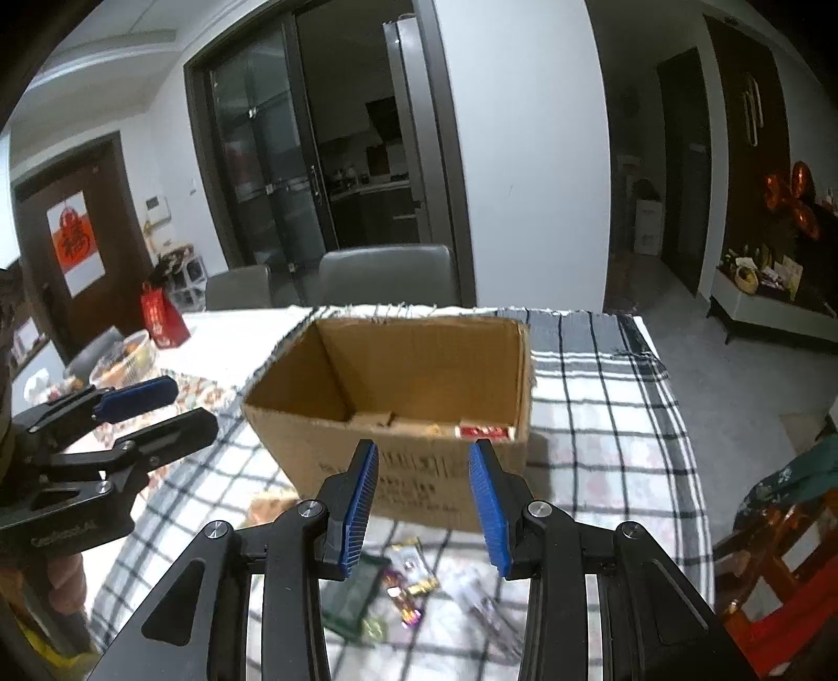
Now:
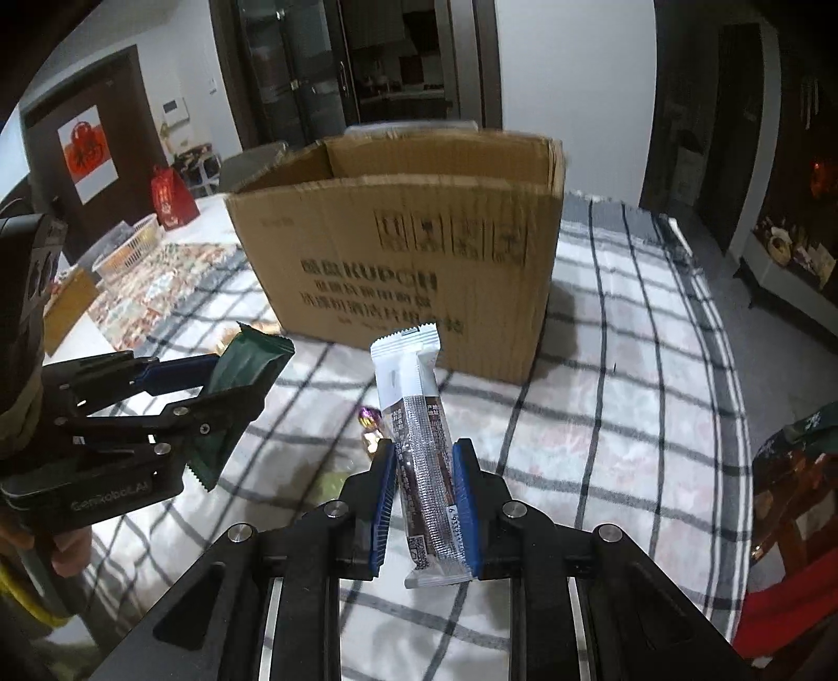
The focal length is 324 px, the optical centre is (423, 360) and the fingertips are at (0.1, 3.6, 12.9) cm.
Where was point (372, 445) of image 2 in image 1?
[396, 598]
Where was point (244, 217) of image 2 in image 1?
[262, 427]
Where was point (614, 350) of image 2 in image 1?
[584, 487]
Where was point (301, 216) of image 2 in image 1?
[317, 440]
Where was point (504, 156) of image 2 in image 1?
[482, 341]
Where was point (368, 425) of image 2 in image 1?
[391, 582]
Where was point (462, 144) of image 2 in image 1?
[443, 331]
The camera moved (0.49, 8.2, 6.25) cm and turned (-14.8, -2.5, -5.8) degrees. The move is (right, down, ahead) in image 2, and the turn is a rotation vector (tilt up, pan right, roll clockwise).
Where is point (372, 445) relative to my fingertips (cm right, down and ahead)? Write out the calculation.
Same point in image 1: (396, 598)
Lens distortion: too large to triangulate
Depth ≈ 21.0 cm
Right of the camera ≈ -3.4 cm
Down from the camera ≈ 5.7 cm
From the fingertips = (right, down, depth) − fingertips = (-3.4, 5.7, 21.0) − (0.1, 3.6, 12.9) = (-3.5, 2.1, 8.1) cm
Is that point where the fingertips would close? no
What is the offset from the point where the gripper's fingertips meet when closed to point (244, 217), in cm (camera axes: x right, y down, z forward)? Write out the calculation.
Same point in image 1: (262, 427)
Lens distortion: too large to triangulate
Depth ≈ 19.4 cm
Right of the camera ≈ -13.2 cm
Down from the camera ≈ -10.5 cm
From the fingertips = (right, down, depth) − fingertips = (-13.2, -10.5, 19.4) − (0.1, 3.6, 12.9) = (-13.3, -14.1, 6.5) cm
Is that point where the fingertips would close? no
